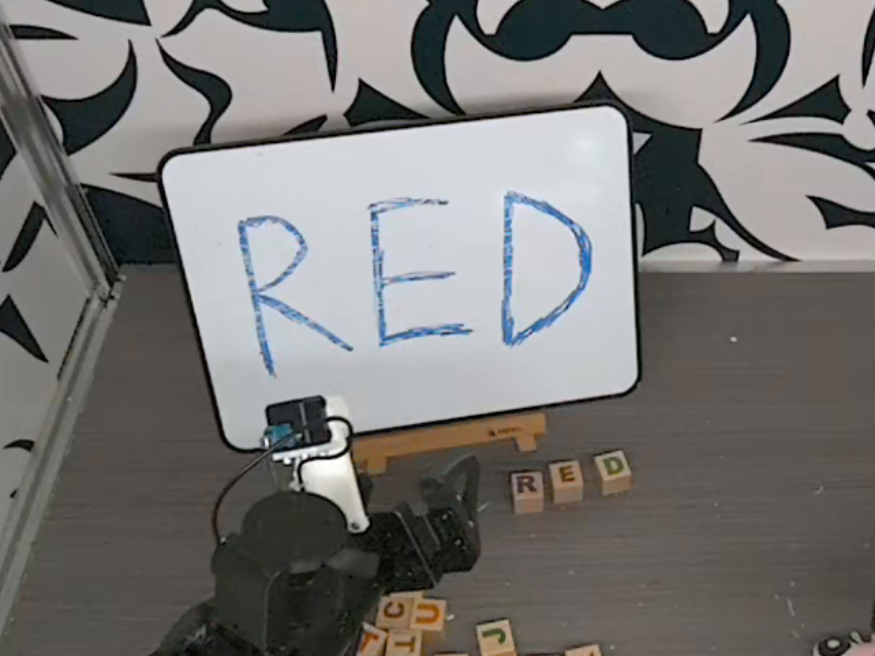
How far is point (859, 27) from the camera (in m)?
1.04
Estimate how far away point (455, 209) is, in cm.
93.8
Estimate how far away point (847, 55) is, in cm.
106.7
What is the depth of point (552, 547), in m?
1.01
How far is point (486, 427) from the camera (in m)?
1.02
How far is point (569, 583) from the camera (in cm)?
97.7
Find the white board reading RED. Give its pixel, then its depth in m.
(378, 281), 0.953 m
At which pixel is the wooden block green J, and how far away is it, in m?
(494, 638), 0.906 m
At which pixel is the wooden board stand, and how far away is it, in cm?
(526, 433), 103.7 cm
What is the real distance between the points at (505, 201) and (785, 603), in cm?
45.4
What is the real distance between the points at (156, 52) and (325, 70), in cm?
16.8
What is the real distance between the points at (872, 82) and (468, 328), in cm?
50.3
